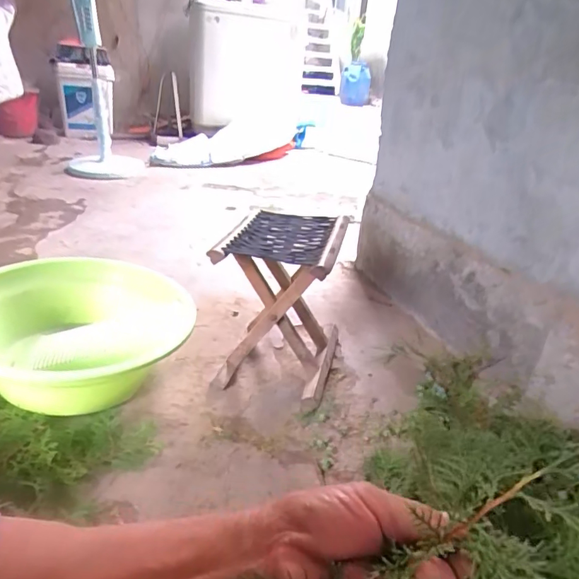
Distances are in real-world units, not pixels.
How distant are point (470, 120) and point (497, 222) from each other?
240 millimetres

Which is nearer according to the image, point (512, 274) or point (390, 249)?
point (512, 274)

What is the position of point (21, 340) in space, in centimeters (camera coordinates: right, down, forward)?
(-61.7, 11.8, 108.1)

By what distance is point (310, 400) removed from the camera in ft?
3.274

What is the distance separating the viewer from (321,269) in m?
0.845

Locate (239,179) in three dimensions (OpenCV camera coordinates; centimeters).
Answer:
(-26.0, -57.9, 246.8)

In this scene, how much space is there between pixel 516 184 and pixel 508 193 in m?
0.029

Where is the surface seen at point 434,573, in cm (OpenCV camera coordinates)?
(6.6, 12.9, 21.2)

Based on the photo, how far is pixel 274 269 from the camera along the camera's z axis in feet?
3.336

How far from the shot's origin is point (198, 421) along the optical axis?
3.115 ft

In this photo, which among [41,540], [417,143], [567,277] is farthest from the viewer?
[417,143]

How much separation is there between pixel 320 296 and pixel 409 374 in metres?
0.553

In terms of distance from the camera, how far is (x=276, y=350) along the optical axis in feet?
3.734

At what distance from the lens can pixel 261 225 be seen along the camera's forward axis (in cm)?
104.7

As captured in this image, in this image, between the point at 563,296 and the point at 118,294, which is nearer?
the point at 563,296

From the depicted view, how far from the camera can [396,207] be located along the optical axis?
53.99 inches

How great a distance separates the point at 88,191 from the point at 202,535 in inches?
101.95

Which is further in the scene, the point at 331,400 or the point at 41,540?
the point at 331,400

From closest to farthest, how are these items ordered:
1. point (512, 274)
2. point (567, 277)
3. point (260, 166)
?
point (567, 277)
point (512, 274)
point (260, 166)

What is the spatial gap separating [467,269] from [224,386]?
0.629 metres

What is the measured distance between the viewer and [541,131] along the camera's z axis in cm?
91.4

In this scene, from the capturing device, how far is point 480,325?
42.32 inches

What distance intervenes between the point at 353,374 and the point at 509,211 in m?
0.511
